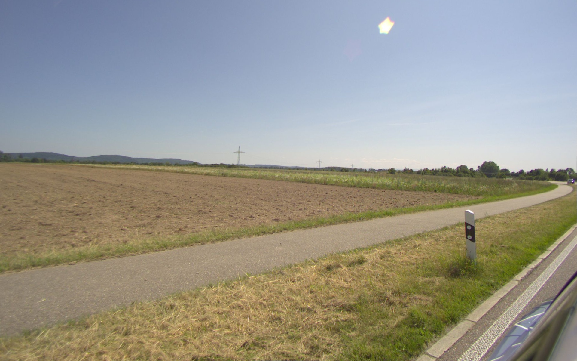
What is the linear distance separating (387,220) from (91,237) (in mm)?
10315

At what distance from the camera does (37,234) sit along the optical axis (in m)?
8.69

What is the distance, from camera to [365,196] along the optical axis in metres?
24.7

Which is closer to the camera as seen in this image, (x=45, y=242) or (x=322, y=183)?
(x=45, y=242)

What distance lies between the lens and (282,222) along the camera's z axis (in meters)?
10.2

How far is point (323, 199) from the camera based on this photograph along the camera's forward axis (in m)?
20.5

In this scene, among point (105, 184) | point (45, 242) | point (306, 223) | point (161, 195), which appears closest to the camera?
point (45, 242)

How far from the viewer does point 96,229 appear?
31.2 ft

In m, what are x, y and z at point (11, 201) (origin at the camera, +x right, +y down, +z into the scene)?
(-14.55, 1.25, 15.89)

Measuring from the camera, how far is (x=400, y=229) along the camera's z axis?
10088 millimetres

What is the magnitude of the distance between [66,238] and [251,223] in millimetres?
5188

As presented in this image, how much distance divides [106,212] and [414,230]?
1248cm

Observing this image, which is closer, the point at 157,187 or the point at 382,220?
the point at 382,220

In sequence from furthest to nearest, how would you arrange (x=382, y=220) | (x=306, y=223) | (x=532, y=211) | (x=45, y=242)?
(x=532, y=211) > (x=382, y=220) > (x=306, y=223) > (x=45, y=242)

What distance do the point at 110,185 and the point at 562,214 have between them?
3076 cm

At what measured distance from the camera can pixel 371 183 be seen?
4073 cm

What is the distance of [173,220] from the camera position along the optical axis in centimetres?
1137

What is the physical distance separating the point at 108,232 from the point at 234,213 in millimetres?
5363

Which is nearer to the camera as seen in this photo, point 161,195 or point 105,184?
point 161,195

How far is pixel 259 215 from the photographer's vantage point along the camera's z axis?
13.4 metres

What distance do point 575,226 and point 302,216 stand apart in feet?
31.0

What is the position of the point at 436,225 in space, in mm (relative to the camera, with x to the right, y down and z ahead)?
(5689, 1748, 11150)

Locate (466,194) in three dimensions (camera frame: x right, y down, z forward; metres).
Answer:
(19.33, 1.75, 31.65)
